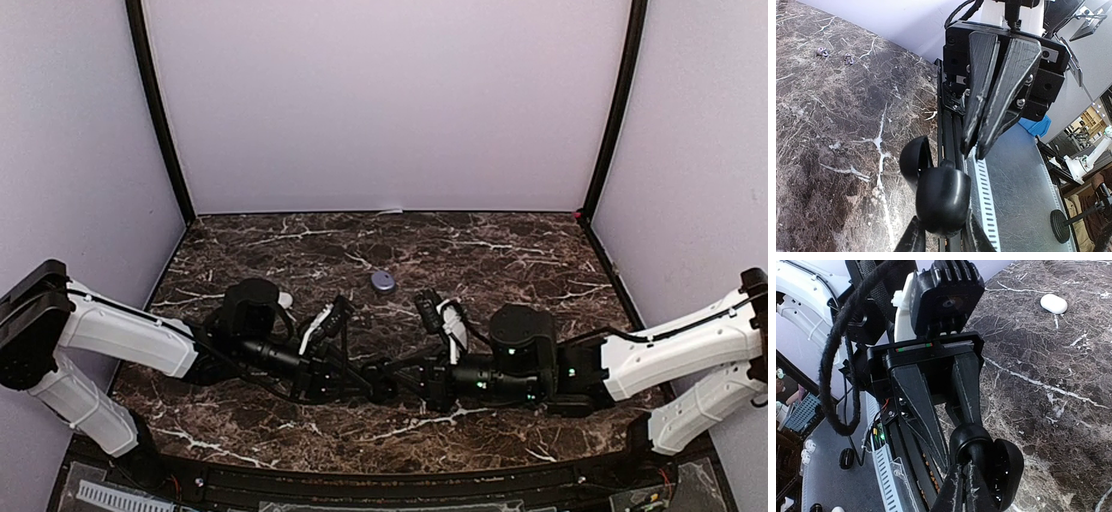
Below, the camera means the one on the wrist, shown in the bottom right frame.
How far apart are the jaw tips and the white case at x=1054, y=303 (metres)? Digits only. 0.378
